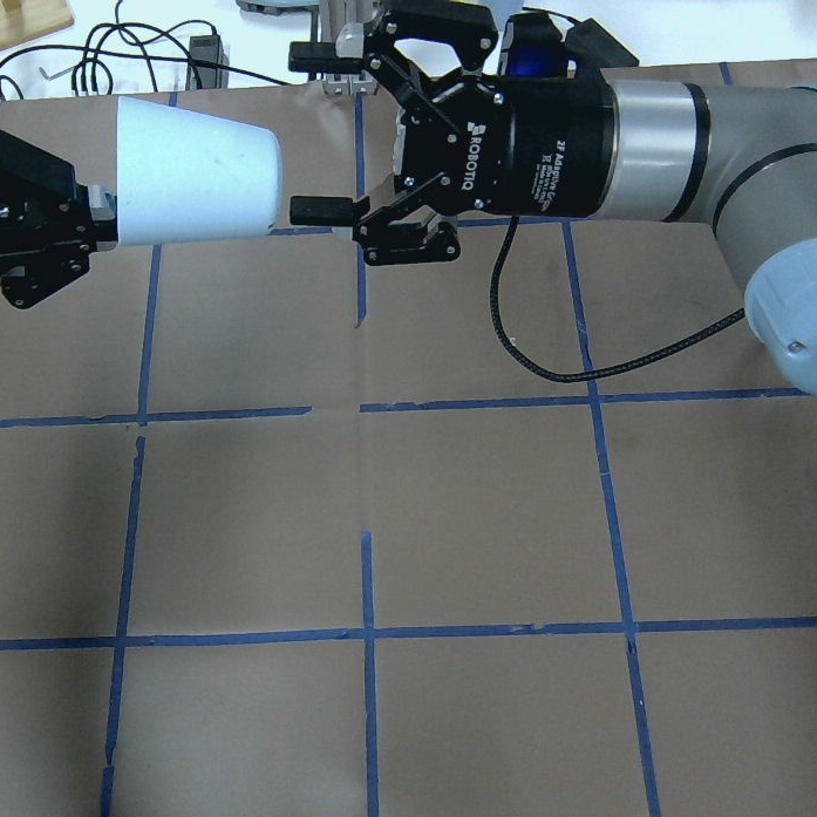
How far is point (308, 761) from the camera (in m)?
0.742
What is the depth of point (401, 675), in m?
0.769
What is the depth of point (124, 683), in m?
0.777
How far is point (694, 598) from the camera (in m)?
0.778
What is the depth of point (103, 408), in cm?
90.0
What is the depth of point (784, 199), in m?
0.394
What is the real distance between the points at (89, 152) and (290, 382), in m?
0.507
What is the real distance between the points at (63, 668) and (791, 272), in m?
0.700
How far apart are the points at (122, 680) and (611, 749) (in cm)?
45.4
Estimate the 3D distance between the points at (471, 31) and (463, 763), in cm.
59.8
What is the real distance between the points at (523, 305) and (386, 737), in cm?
48.4
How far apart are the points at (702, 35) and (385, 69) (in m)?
0.989
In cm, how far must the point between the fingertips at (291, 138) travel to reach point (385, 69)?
6.9
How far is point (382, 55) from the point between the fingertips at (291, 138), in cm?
7.3
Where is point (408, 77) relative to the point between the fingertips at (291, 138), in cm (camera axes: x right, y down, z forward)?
6.3, -1.8, -3.8
